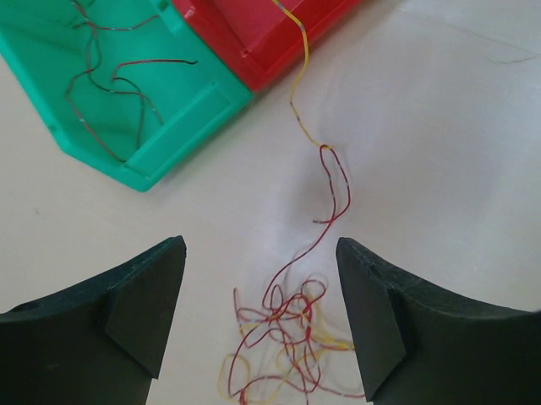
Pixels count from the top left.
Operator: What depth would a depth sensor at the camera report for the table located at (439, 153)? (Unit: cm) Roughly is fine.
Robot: Somewhere near 23 cm.
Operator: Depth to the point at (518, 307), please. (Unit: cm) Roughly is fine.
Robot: The depth is 22 cm.
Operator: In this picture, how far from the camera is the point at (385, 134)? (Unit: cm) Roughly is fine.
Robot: About 23 cm from the camera.
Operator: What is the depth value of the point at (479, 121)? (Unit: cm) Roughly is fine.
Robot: Depth: 22 cm.
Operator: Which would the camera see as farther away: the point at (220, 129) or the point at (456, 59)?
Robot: I think the point at (220, 129).
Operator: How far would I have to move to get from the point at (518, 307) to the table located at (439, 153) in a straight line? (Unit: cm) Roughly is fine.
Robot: Just about 12 cm.
